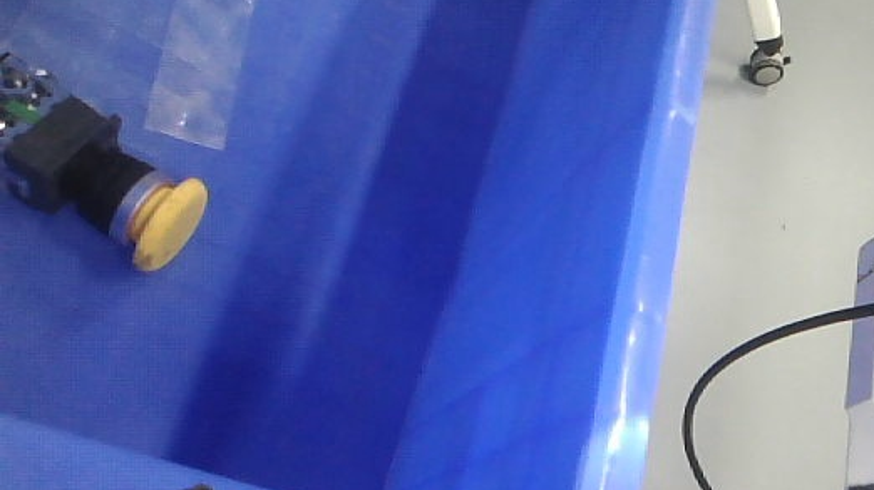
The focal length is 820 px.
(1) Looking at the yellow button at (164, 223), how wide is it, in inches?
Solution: That'd be about 0.8 in.
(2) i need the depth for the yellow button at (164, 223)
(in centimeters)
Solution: Depth: 28.9 cm.
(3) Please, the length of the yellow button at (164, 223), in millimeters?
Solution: around 36 mm
